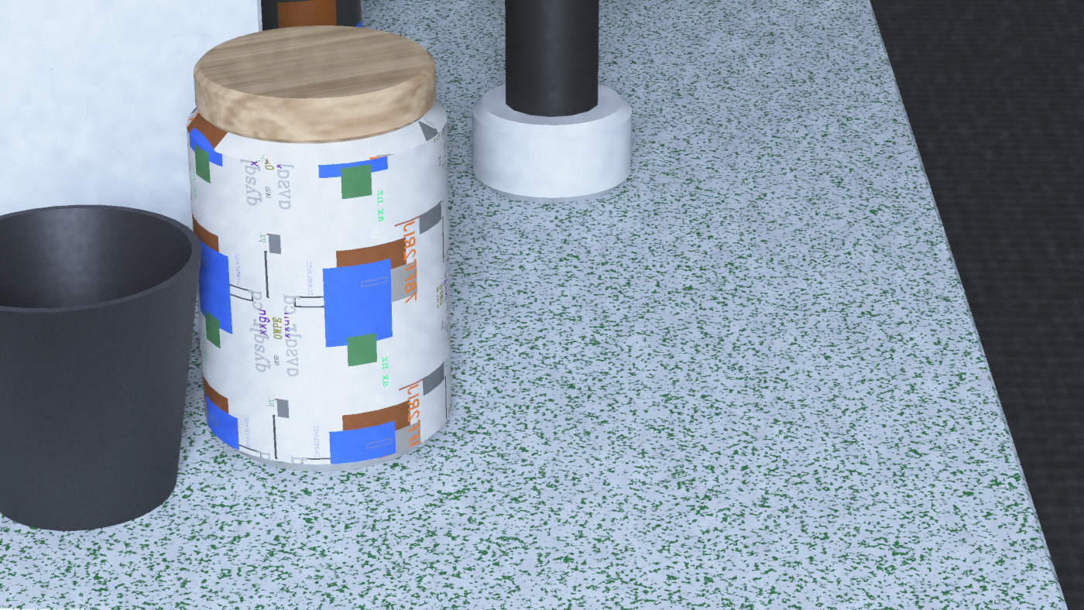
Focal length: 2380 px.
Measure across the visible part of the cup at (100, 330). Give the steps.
Real size: about 10.8 cm
Edges: (100, 205), (100, 527)
Size in the image = 527 - 205 = 322 px
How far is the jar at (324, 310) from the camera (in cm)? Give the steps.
Real size: about 14.9 cm
Edges: (312, 25), (331, 471)
Size in the image = sqrt((331 - 312)^2 + (471 - 25)^2) = 446 px
Depth = focal length * real size / size in the image = 2380 * 14.9 / 446 = 79.5 cm
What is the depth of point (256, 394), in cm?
77.8
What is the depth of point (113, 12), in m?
0.911
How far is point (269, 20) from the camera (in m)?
1.060
